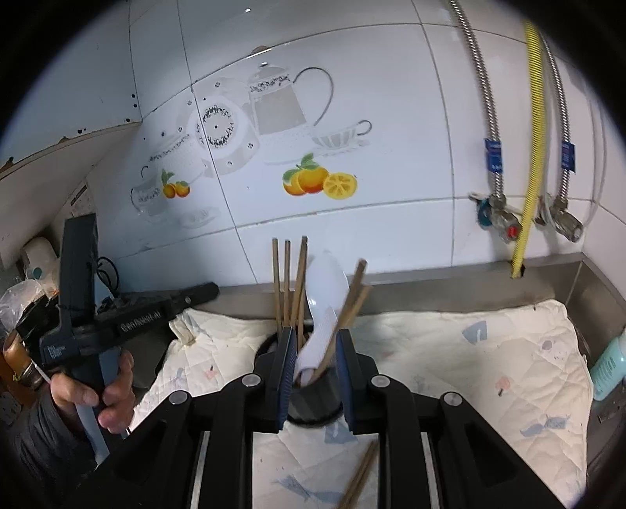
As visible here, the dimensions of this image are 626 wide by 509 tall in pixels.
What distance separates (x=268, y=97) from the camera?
0.819 ft

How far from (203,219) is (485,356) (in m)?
0.510

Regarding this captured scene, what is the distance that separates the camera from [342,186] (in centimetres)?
30.3

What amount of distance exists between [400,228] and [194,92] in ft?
1.208

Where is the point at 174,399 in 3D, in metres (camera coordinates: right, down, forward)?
(-0.048, 0.044, 0.064)

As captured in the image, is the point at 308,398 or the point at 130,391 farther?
the point at 308,398

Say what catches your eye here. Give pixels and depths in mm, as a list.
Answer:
- blue tags (494, 156): 201 mm

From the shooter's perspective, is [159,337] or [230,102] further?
[159,337]

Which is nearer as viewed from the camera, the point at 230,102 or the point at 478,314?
the point at 230,102

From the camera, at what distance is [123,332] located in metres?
0.121

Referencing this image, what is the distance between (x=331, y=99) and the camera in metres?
0.241

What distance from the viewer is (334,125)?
260 mm

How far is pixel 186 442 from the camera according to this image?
5.1 cm

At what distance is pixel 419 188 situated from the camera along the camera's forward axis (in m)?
0.283

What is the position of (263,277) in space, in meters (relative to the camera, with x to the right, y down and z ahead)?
(-0.088, 0.012, 0.414)

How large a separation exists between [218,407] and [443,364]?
34.7cm

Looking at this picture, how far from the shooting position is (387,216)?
31.4 centimetres

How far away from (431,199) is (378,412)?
11.61 inches
